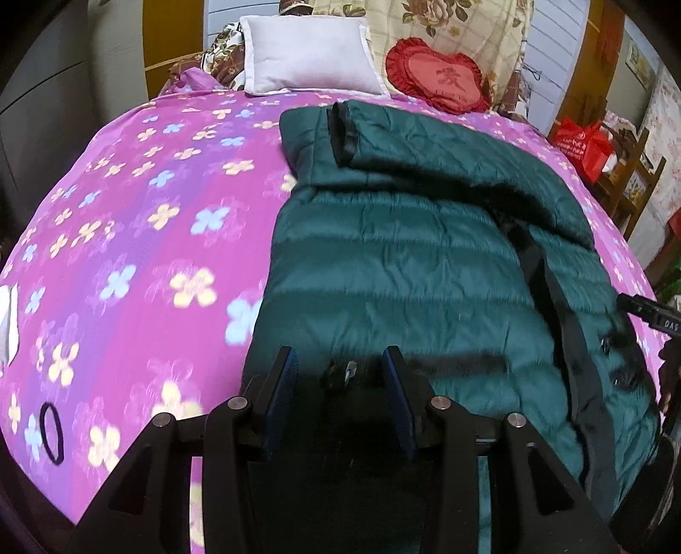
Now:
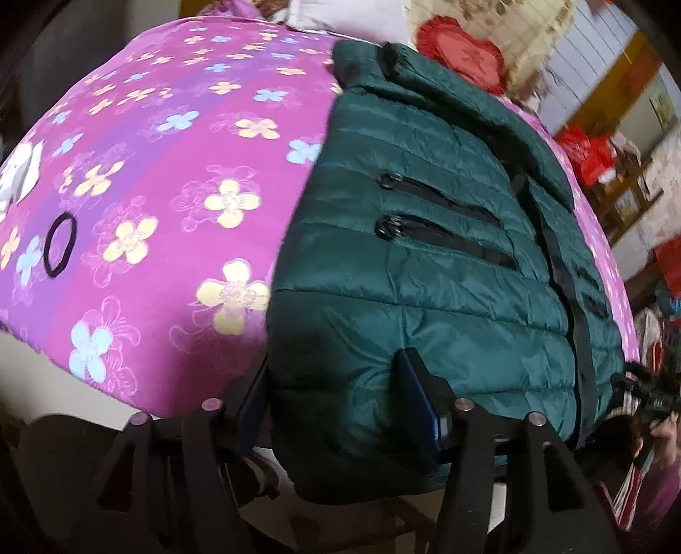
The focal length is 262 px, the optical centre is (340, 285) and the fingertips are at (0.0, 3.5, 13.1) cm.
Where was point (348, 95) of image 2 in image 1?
[291, 208]
